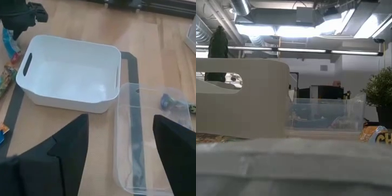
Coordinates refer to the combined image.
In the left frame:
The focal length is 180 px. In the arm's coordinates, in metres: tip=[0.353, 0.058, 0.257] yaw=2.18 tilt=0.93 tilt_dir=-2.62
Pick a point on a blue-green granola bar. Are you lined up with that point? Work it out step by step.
Blue-green granola bar: at (11, 46)
Where the gripper would land if lowered straight down: (91, 183)
Gap right in the image ≈ -0.211 m
Gap up in the image ≈ 0.294 m
Image right, in the arm's axes = (cos(yaw), sin(yaw)) = (cos(2.18), sin(2.18)) = (-0.572, 0.820)
Image up, in the arm's axes = (-sin(yaw), cos(yaw)) = (-0.820, -0.572)
Move = gap right × image right + gap up × image up = -0.211 × (-0.572, 0.820) + 0.294 × (-0.820, -0.572) = (-0.120, -0.341) m
New position = tip + move = (0.353, 0.058) + (-0.120, -0.341) = (0.233, -0.283) m
Length of the move = √((-0.120)² + (-0.341)²) = 0.361 m
Lined up (within 0.02 m)? 0.361 ≥ 0.02, so no
